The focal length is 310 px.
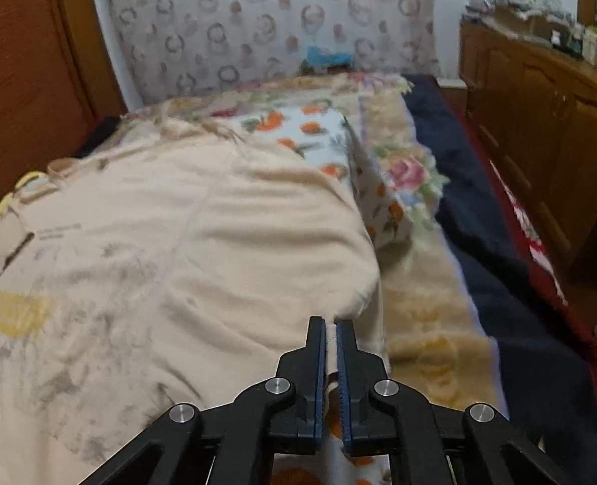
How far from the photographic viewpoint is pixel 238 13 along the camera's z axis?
1.561m

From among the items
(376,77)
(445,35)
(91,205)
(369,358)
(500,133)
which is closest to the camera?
(369,358)

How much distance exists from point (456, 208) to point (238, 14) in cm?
187.4

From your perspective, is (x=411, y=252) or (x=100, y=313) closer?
(x=100, y=313)

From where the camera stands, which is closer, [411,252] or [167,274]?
[167,274]

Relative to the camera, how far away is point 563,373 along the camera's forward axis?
27.8cm

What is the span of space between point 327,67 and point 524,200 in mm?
1332

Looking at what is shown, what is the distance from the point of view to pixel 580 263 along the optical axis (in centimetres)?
80.0

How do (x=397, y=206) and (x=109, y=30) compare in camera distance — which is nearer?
(x=397, y=206)

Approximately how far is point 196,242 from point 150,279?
0.140 feet

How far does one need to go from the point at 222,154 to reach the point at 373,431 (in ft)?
0.941

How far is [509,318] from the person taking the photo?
369 millimetres

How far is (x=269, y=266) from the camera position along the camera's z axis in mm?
185

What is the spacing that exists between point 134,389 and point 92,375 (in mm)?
39

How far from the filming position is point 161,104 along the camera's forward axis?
1333mm

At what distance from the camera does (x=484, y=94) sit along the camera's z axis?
54.73 inches

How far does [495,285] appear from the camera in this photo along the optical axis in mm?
420

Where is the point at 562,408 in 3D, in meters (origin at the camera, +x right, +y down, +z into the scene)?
(0.341, 0.222, 0.248)

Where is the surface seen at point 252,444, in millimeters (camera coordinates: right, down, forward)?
(-11, 44, 57)

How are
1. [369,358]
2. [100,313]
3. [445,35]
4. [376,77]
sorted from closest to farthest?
[369,358] → [100,313] → [376,77] → [445,35]

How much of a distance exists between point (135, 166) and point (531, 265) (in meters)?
0.591

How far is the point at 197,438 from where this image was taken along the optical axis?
63 millimetres

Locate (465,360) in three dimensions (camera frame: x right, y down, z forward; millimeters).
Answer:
(216, 156, 340)
